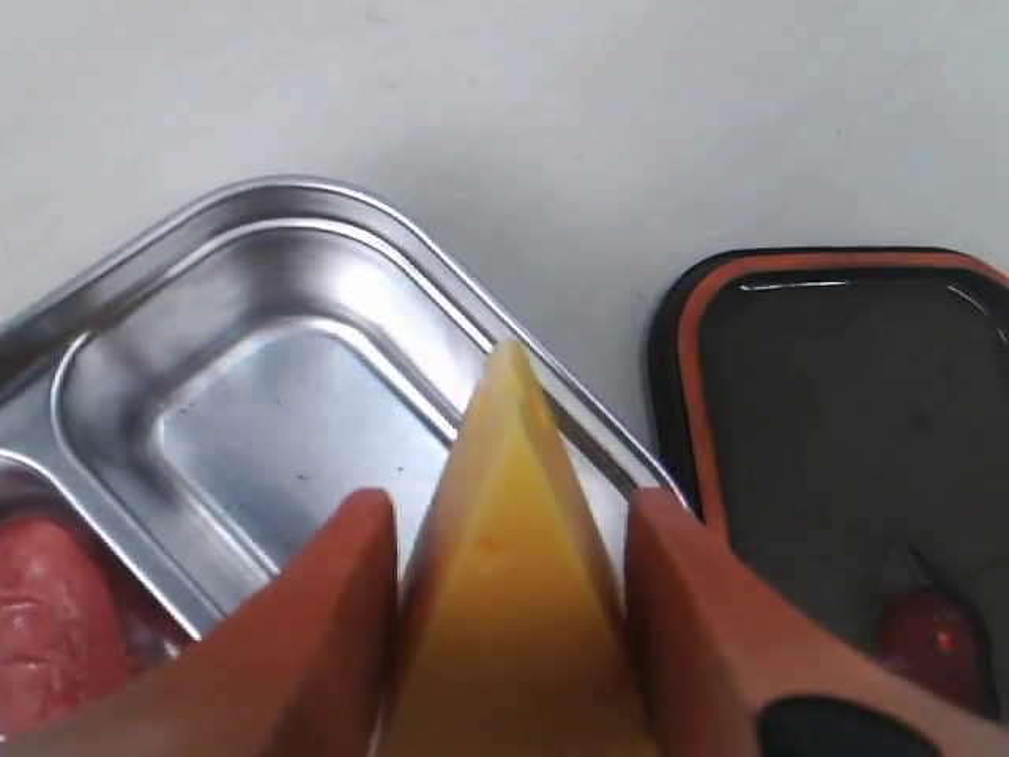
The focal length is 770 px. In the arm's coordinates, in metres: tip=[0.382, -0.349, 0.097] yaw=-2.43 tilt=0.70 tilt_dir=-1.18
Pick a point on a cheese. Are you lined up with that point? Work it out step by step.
Cheese: pixel (513, 666)
Going straight down, the gripper lands at: (513, 550)
Gap right in the image ≈ -0.004 m
Gap up in the image ≈ -0.015 m
Image right, in the arm's axes = (cos(yaw), sin(yaw)) = (cos(-2.43), sin(-2.43)) = (-0.757, -0.653)
Image up, in the arm's axes = (-sin(yaw), cos(yaw)) = (0.653, -0.757)
Move = gap right × image right + gap up × image up = -0.004 × (-0.757, -0.653) + (-0.015) × (0.653, -0.757) = (-0.007, 0.014) m
Target = tip + move = (0.382, -0.349) + (-0.007, 0.014) = (0.375, -0.335) m
Distance to move = √((-0.007)² + 0.014²) = 0.016 m
Lined up (within 0.02 m)? 0.016 < 0.02, so yes
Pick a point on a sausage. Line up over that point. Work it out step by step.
Sausage: pixel (65, 658)
Going straight down, the gripper lands at: (513, 550)
Gap right in the image ≈ -0.077 m
Gap up in the image ≈ -0.020 m
Image right, in the arm's axes = (cos(yaw), sin(yaw)) = (cos(-2.43), sin(-2.43)) = (-0.757, -0.653)
Image up, in the arm's axes = (-sin(yaw), cos(yaw)) = (0.653, -0.757)
Move = gap right × image right + gap up × image up = -0.077 × (-0.757, -0.653) + (-0.020) × (0.653, -0.757) = (0.045, 0.065) m
Target = tip + move = (0.382, -0.349) + (0.045, 0.065) = (0.427, -0.284) m
Distance to move = √(0.045² + 0.065²) = 0.079 m
Lined up to begin with (within 0.02 m)? 0.079 ≥ 0.02, so no
